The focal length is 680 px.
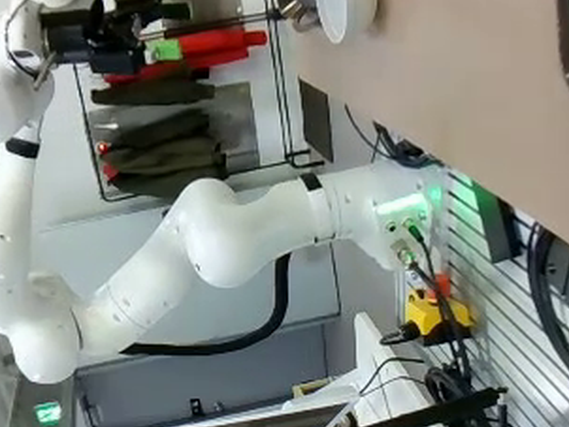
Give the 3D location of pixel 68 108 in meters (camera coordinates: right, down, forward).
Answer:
(-1.301, -0.663, 3.997)

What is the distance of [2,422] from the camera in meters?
4.106

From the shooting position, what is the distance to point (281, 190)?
1.042 metres

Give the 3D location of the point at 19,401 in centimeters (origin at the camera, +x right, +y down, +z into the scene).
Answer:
(-176.7, 123.2, 419.2)

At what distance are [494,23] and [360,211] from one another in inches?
21.91

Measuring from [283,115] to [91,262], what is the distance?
1.550 meters

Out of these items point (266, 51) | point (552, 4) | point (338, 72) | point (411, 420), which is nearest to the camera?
point (552, 4)

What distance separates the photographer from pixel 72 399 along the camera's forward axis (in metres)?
4.378

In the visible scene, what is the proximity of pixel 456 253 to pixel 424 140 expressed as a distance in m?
0.361

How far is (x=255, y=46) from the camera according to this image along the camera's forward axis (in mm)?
4034

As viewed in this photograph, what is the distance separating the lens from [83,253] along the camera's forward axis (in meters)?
4.271

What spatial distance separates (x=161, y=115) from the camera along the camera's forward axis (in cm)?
411.9

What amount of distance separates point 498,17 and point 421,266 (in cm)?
58.6

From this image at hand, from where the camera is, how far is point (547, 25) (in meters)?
0.447

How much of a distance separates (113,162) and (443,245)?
329.5cm

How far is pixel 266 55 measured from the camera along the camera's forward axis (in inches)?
162.31

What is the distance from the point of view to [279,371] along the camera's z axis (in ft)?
16.733

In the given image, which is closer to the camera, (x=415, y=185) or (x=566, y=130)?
(x=566, y=130)

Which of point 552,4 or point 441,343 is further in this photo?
point 441,343

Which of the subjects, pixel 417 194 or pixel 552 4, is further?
pixel 417 194

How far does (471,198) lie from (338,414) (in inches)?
18.00

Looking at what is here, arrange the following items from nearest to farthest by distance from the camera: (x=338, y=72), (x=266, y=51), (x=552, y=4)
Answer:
(x=552, y=4), (x=338, y=72), (x=266, y=51)

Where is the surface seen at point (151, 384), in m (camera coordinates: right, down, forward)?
(-0.993, 1.274, 4.925)
